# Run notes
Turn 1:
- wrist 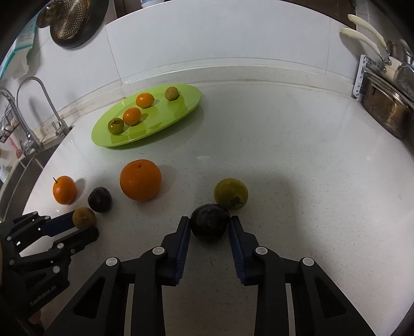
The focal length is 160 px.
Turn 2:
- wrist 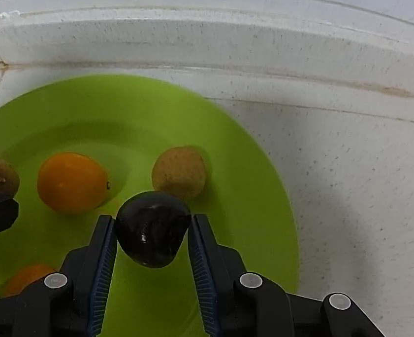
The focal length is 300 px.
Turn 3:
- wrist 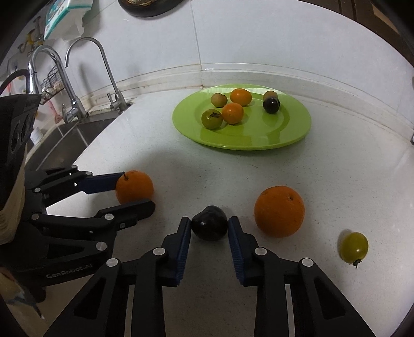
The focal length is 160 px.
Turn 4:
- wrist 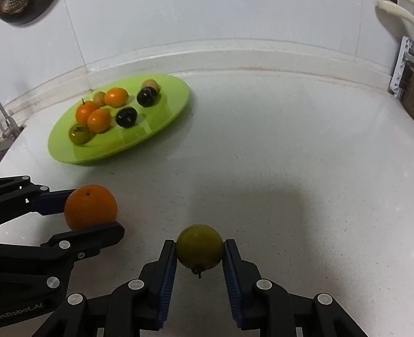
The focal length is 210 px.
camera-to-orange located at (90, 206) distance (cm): 12
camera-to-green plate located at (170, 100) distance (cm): 27
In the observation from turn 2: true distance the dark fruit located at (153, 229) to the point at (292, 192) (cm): 10
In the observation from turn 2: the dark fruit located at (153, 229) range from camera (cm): 11
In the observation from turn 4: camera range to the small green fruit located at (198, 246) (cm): 10
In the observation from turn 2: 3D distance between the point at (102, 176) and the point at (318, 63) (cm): 17
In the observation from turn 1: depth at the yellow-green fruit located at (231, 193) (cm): 12
